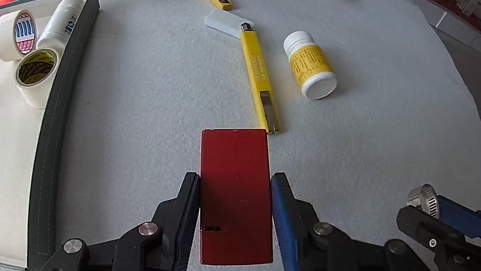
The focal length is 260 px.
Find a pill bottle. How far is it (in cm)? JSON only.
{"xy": [310, 65], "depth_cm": 21.2}
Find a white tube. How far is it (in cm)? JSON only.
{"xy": [60, 22], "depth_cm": 18.6}
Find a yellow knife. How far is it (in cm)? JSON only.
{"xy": [259, 78], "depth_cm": 22.2}
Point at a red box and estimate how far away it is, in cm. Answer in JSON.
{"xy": [234, 190], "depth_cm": 11.5}
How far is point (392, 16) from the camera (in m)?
0.367
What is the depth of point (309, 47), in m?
0.220
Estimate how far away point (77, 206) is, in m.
0.151
